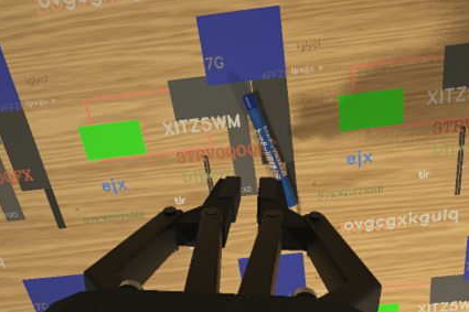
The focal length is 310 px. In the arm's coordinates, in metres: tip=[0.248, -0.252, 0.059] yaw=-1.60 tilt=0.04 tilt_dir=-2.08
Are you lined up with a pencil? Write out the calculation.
Pencil: at (268, 147)
Spot straight below the gripper: (254, 147)
Offset right in the picture ≈ 0.010 m
Offset up in the picture ≈ 0.003 m
Picture right, in the arm's axes = (cos(yaw), sin(yaw)) = (cos(-1.60), sin(-1.60)) = (-0.029, -1.000)
Picture up, in the arm's axes = (-sin(yaw), cos(yaw)) = (1.000, -0.029)
Move = offset right × picture right + offset up × picture up = 0.010 × (-0.029, -1.000) + 0.003 × (1.000, -0.029) = (0.003, -0.010) m
Target = tip + move = (0.248, -0.252) + (0.003, -0.010) = (0.251, -0.262) m
Distance to move = √(0.003² + (-0.010)²) = 0.010 m
Lined up (within 0.02 m)? 0.010 < 0.02, so yes
